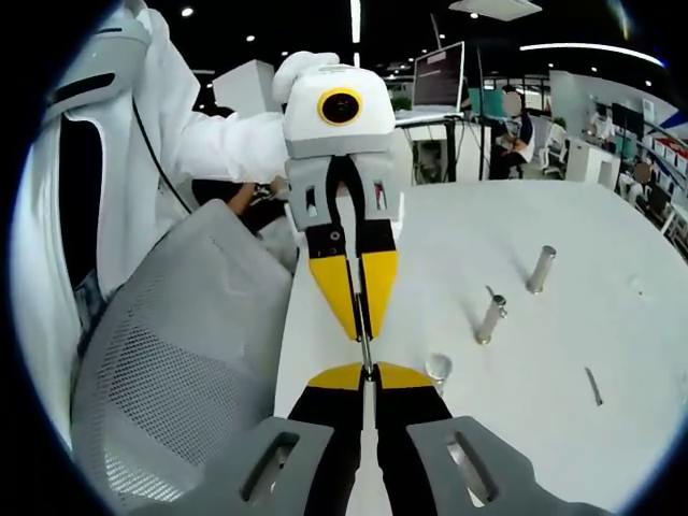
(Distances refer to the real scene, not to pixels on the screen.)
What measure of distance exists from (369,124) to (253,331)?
25.8 centimetres

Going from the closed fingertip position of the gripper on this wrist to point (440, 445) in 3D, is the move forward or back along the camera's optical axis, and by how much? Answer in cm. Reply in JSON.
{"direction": "back", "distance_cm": 8.2}

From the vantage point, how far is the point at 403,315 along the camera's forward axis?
25.5 cm

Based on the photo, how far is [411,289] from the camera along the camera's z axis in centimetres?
28.5

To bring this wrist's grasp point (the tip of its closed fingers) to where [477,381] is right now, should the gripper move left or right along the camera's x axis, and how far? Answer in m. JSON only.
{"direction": "right", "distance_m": 0.110}

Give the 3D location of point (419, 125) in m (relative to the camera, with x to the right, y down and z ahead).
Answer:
(0.184, -0.412, 0.577)

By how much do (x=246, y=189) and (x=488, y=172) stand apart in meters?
2.157

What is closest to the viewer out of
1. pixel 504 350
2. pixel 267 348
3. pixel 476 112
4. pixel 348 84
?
pixel 348 84

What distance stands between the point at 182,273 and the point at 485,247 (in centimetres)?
41.7

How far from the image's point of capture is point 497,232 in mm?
348

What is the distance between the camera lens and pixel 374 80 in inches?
4.04

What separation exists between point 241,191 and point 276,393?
0.781 meters

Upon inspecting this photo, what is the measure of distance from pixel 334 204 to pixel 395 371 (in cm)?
10.9

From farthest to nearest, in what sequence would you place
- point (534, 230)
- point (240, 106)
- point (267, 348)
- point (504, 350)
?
point (240, 106)
point (534, 230)
point (267, 348)
point (504, 350)

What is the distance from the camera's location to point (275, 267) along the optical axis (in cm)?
32.4

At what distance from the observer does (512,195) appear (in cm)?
45.6

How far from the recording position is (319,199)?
141 millimetres

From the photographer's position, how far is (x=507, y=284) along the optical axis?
0.844ft

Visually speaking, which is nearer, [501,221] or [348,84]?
[348,84]

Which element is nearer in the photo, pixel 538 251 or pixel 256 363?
pixel 256 363

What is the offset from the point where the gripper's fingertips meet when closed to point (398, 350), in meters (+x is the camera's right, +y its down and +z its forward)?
(0.037, 0.029, 0.094)

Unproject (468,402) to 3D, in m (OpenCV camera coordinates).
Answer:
(0.099, 0.127, 0.160)

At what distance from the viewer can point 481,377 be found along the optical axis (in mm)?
176

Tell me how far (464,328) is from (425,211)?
28.0 centimetres

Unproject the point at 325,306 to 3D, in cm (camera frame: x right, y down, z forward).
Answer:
(-4.2, 5.7, 28.6)

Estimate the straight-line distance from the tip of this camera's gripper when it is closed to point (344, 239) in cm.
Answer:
7.6

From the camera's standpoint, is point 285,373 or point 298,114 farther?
point 285,373
